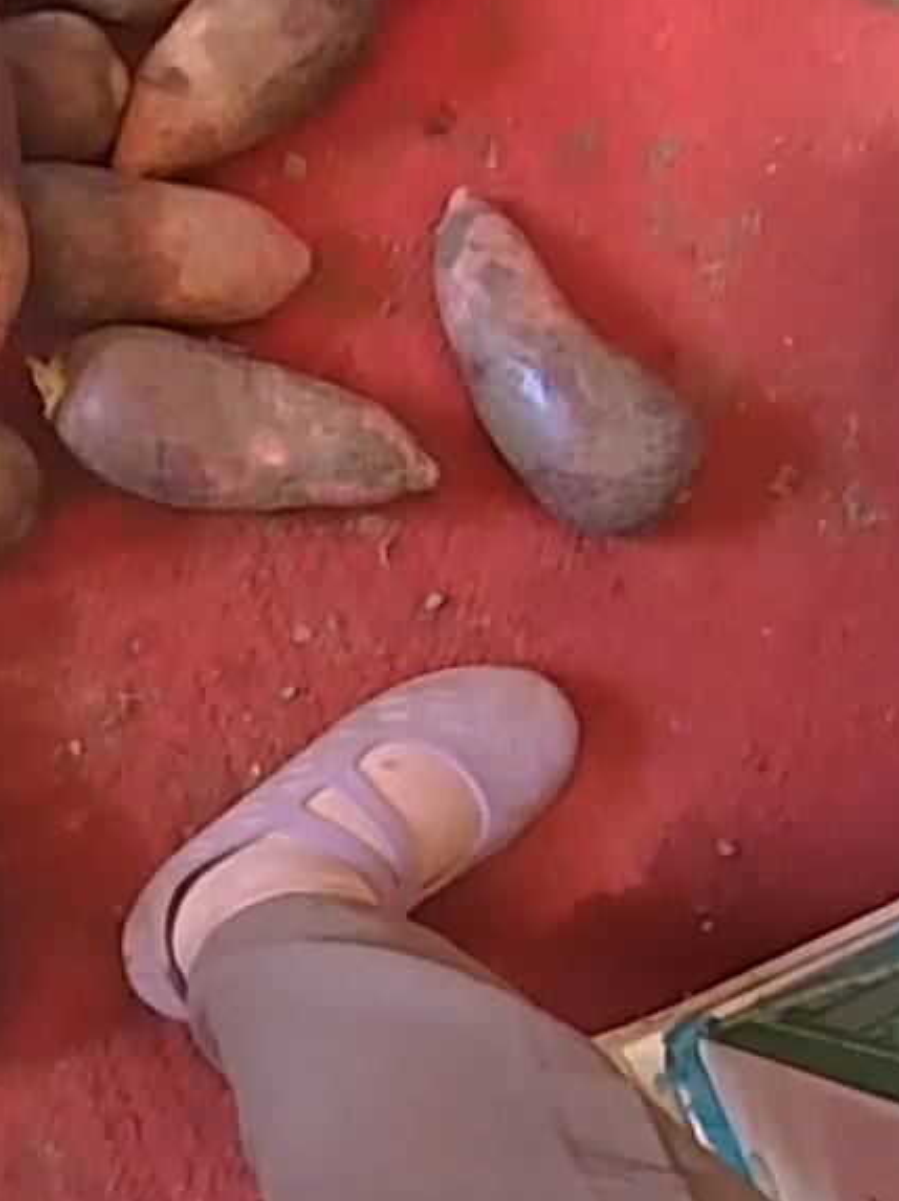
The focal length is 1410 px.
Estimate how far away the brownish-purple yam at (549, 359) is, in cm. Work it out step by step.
Edge pixels: (435, 237), (682, 499)
True size ≈ 18.0 cm
Size in pixels = √((682 − 435)² + (499 − 237)²) = 360 px
Distance = focal length × true size / size in pixels = 1410 × 18.0 / 360 = 70.5 cm
